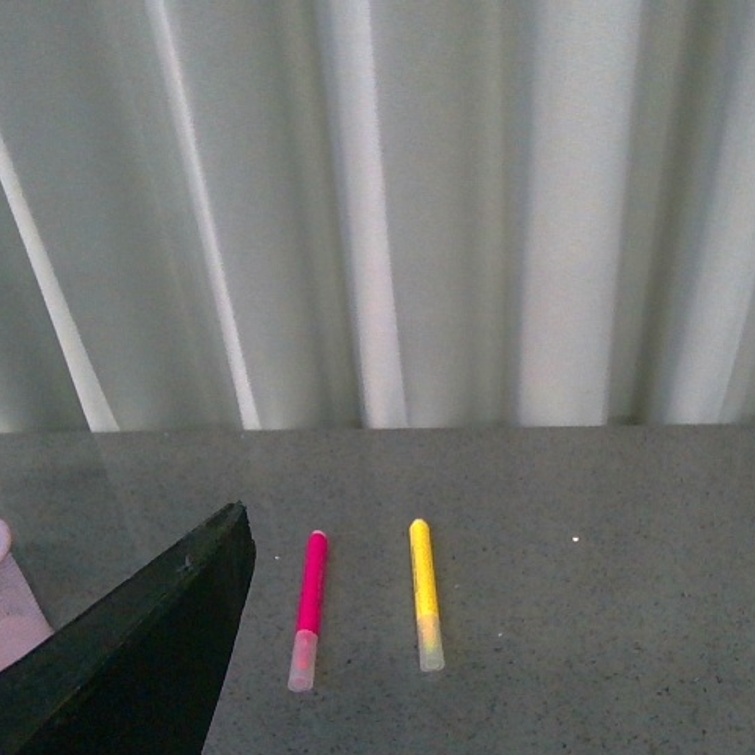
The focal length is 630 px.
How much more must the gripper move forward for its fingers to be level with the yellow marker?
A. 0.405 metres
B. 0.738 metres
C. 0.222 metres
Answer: C
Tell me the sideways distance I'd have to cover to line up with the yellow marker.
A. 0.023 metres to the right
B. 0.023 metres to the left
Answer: B
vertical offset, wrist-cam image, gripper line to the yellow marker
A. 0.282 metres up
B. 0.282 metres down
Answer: B
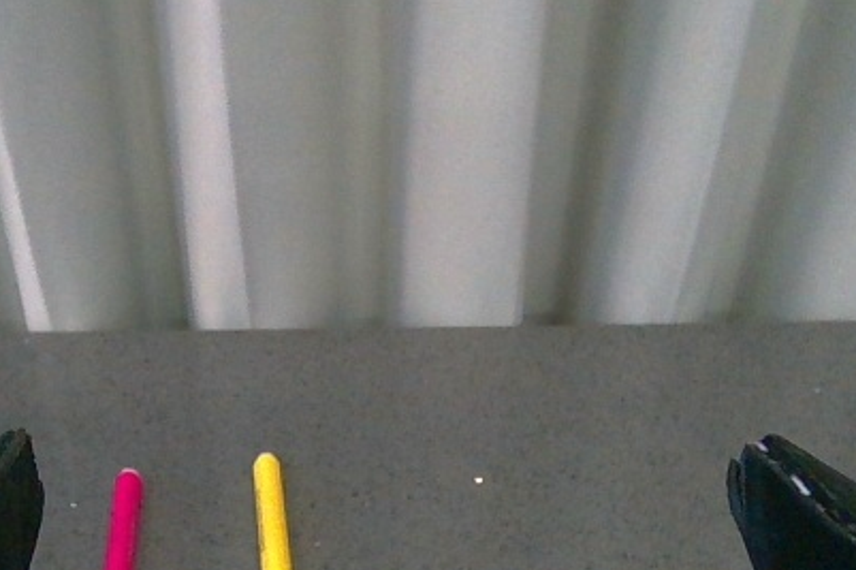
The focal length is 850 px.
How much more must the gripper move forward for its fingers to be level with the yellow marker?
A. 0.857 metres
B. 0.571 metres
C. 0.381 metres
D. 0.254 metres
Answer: D
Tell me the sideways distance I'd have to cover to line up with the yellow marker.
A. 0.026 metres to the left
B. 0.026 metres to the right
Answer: A
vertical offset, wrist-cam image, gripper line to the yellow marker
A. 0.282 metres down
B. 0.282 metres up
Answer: A
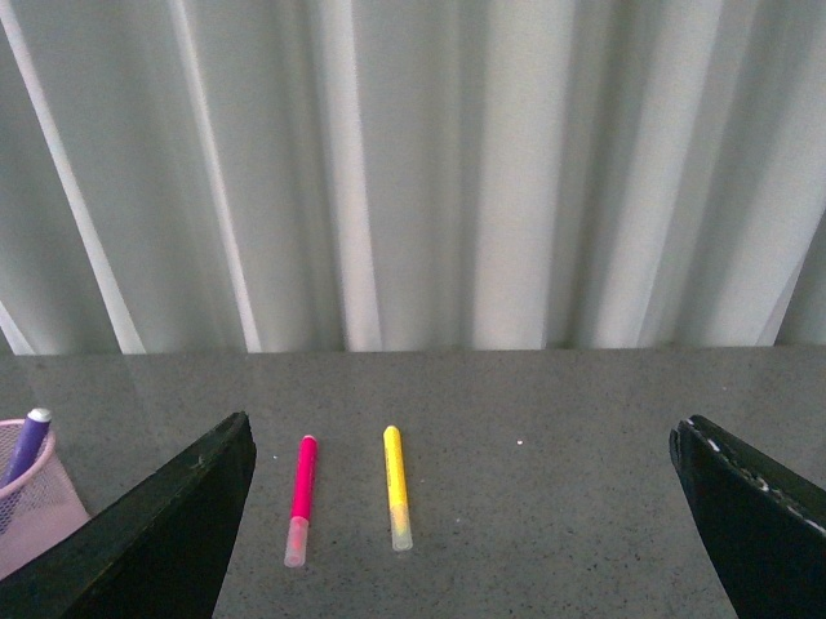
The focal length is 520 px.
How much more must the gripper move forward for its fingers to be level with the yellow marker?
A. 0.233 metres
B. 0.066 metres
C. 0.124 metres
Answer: A
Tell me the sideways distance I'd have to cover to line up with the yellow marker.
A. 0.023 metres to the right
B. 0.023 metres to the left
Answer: B
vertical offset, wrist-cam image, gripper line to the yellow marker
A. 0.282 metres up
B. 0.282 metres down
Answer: B
